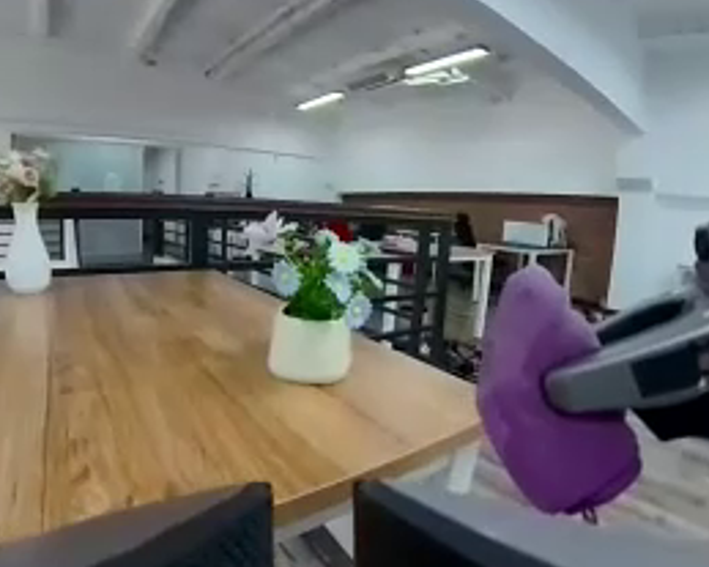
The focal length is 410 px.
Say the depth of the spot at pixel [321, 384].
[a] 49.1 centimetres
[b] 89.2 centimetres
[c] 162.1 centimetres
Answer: a
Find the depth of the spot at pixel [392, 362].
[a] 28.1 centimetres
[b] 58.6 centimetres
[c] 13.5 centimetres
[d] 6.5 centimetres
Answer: b
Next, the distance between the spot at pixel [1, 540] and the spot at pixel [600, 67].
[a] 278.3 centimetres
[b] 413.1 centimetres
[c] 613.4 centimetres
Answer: b
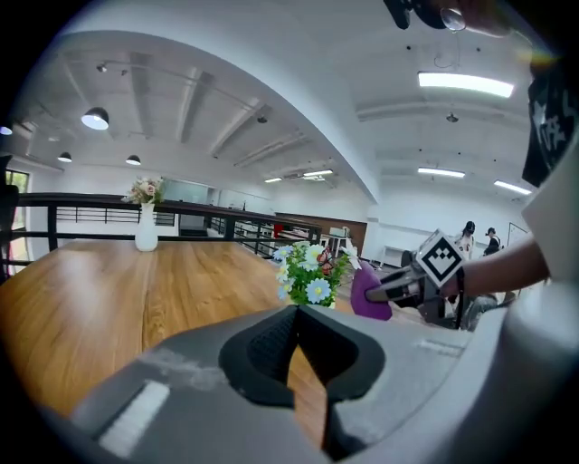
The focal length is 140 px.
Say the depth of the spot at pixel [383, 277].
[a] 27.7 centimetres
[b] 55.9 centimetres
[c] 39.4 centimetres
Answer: a
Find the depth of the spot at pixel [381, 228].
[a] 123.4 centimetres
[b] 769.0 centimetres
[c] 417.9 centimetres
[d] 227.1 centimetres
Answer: c
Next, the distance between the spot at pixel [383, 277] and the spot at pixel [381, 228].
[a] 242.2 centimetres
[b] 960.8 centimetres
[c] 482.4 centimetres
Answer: c
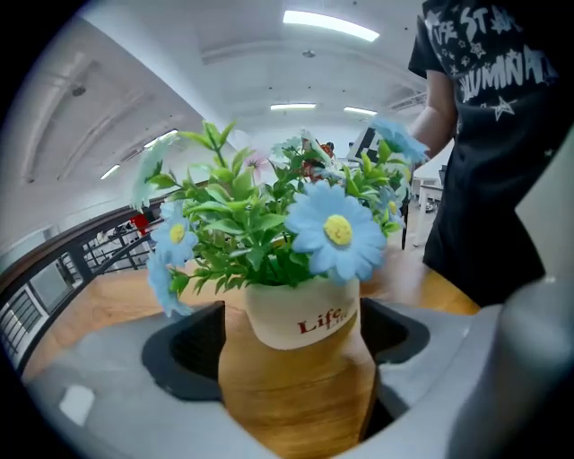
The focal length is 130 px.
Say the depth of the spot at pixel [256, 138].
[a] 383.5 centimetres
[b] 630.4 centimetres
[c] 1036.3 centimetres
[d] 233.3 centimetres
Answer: a
